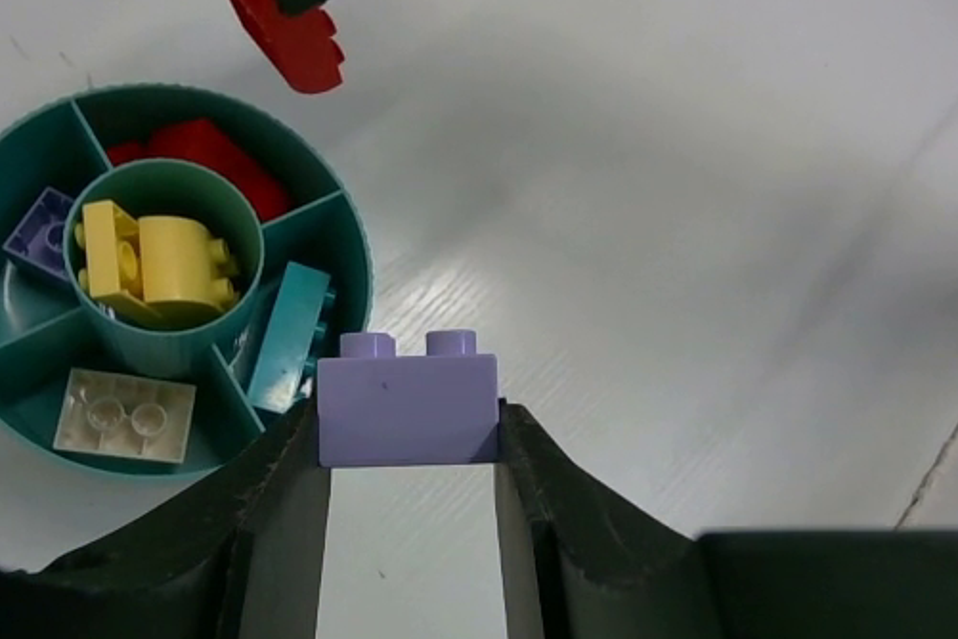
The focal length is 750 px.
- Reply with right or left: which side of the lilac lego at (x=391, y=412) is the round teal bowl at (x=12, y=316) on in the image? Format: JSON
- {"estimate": "left"}
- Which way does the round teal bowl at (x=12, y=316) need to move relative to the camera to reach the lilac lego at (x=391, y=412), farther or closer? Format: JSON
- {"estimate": "closer"}
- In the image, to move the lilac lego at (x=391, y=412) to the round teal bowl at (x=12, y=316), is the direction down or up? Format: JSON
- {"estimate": "up"}
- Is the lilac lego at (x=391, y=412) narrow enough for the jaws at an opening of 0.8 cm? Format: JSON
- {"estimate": false}
